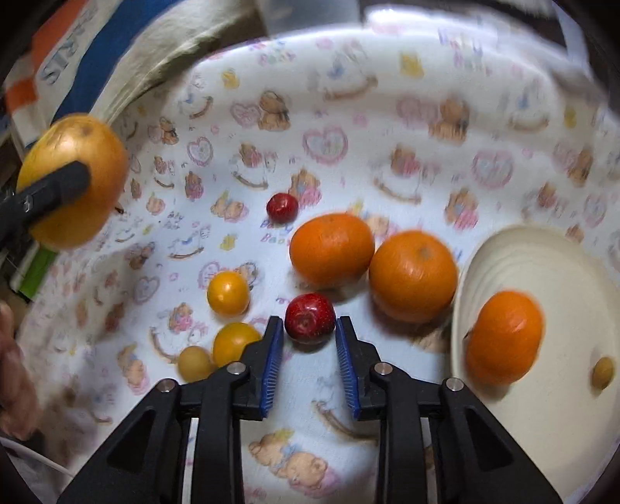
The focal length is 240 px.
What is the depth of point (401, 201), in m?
0.17
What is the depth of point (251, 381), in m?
0.07
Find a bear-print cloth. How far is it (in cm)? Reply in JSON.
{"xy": [431, 152], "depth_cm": 14.3}
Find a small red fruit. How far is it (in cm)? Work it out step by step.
Location: (310, 315)
Edge pixels: (310, 293), (310, 344)
Size in pixels = 344 - 293 = 51 px
Actual size ≈ 2.6 cm
Distance = focal length · actual size / size in pixels = 240 · 2.6 / 51 = 12.2 cm
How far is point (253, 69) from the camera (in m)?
0.13
